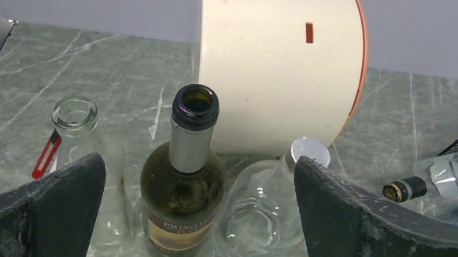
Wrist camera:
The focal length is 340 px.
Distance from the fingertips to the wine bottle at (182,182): 4.7 inches.
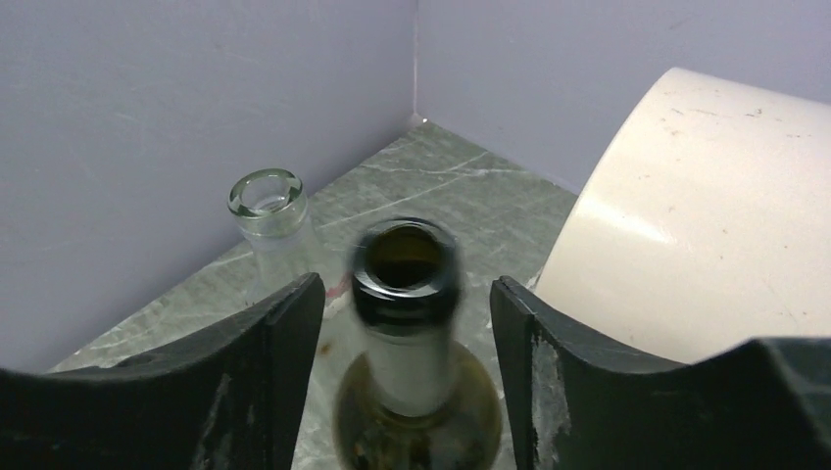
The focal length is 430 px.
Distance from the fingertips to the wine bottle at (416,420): 1.9 inches.
